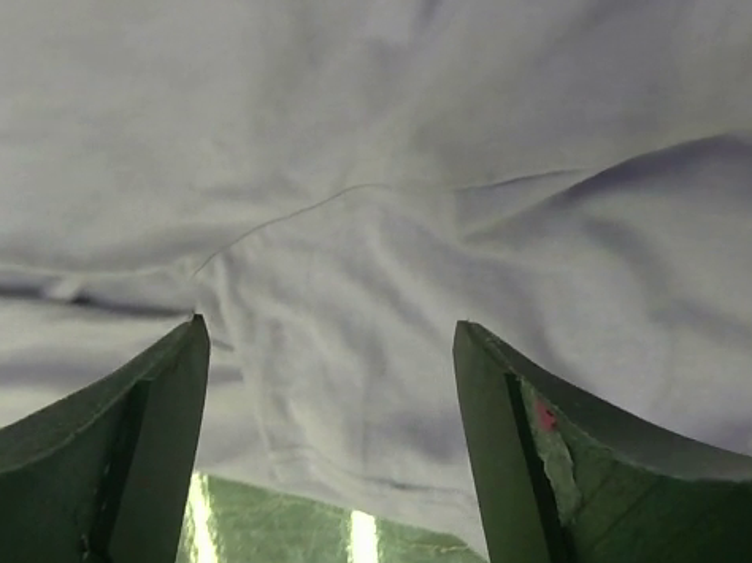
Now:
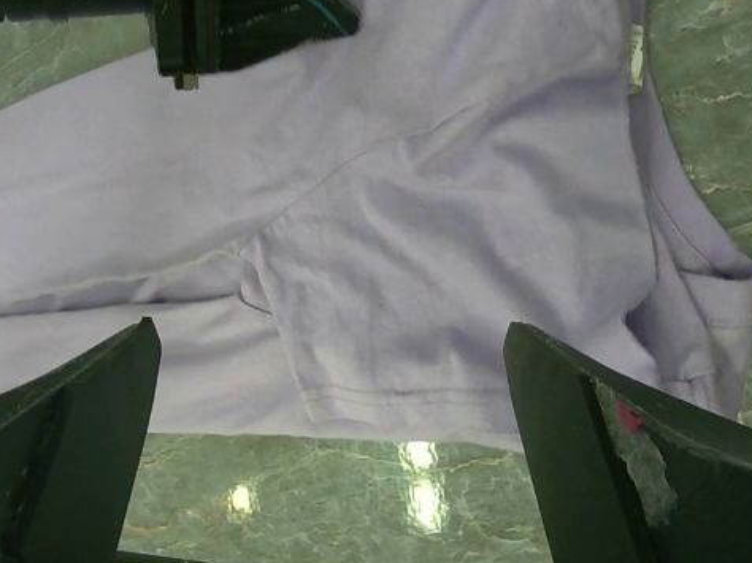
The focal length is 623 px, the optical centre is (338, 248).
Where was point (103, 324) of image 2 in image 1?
[11, 319]
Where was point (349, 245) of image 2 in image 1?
[346, 282]
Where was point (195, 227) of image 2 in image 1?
[134, 222]
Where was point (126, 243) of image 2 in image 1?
[36, 222]
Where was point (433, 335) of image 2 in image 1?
[447, 422]
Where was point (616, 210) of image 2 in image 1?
[730, 328]
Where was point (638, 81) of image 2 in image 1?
out of view
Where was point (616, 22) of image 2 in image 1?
out of view
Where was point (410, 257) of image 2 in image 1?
[427, 315]
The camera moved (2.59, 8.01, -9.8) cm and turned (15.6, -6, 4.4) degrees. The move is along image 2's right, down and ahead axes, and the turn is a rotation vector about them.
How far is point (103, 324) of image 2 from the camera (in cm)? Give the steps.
Same point in image 1: (11, 319)
Lens distortion: small
Corrected for the turn = (11, 319) rotated by (-15.6, 6, -4.4) degrees = (83, 517)
Shift in y = 517 − 324 = 193 px
Pixels from centre = 517 − 248 = 269 px
Depth = (focal length × move down − pixels from centre × move ahead) ÷ shift = (623 × 8.01 − 269 × (-9.8)) ÷ 193 = (4990.23 − (-2636.2)) ÷ 193 = 7626.43 ÷ 193 = 39.5 cm
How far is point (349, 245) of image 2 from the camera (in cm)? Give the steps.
Same point in image 1: (346, 282)
Lens distortion: small
Corrected for the turn = (346, 282) rotated by (-15.6, 6, -4.4) degrees = (424, 457)
Shift in y = 457 − 245 = 212 px
Pixels from centre = 457 − 248 = 209 px
Depth = (focal length × move down − pixels from centre × move ahead) ÷ shift = (623 × 8.01 − 209 × (-9.8)) ÷ 212 = (4990.23 − (-2048.2)) ÷ 212 = 7038.43 ÷ 212 = 33.2 cm
